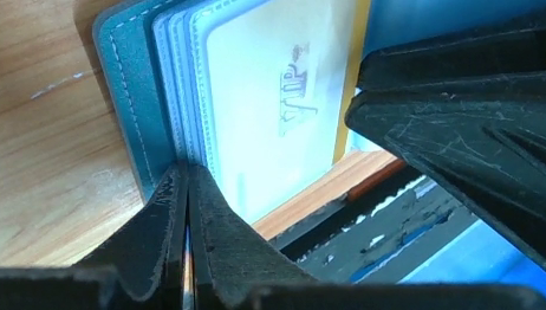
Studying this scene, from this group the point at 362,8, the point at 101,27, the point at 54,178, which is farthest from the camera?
the point at 362,8

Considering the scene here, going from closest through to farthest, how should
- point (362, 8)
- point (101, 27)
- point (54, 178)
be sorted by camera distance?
point (101, 27), point (54, 178), point (362, 8)

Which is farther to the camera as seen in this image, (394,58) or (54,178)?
(394,58)

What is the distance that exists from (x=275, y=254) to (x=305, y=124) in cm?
8.1

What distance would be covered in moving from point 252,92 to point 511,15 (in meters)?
0.084

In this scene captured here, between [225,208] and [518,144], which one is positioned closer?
[225,208]

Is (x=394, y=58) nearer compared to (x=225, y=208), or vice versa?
(x=225, y=208)

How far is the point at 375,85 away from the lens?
0.510ft

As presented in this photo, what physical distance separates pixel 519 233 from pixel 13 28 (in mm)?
143

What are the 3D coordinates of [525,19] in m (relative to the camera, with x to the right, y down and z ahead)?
(0.068, -0.037, 0.149)

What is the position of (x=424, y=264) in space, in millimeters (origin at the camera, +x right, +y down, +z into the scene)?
(108, 79, 401)

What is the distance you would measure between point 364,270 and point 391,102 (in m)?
0.203

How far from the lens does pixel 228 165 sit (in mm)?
149

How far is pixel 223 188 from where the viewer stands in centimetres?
15.5

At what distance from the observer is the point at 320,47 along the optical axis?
0.143 metres

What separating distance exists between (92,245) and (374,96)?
0.306 feet

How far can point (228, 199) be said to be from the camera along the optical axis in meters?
0.159

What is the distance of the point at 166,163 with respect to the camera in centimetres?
14.0

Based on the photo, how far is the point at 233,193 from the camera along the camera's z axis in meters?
0.159

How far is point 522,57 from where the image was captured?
149 mm

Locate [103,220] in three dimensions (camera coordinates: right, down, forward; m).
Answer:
(-0.050, 0.019, 0.146)

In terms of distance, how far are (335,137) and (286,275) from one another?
4.19 inches

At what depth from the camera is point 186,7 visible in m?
0.107
